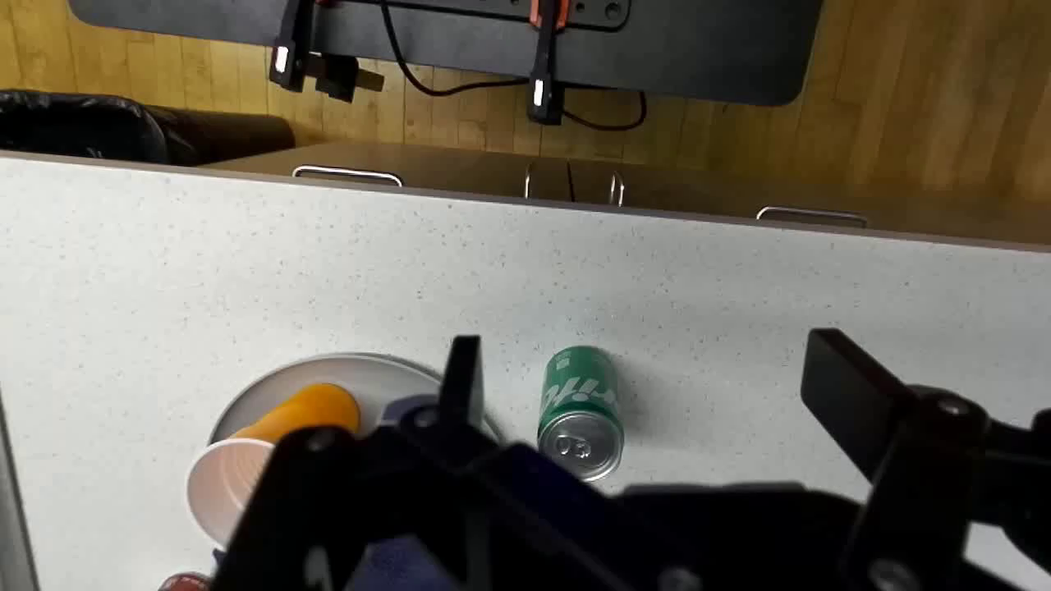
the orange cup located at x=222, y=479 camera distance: 39.4 centimeters
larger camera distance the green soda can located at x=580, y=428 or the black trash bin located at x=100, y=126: The black trash bin
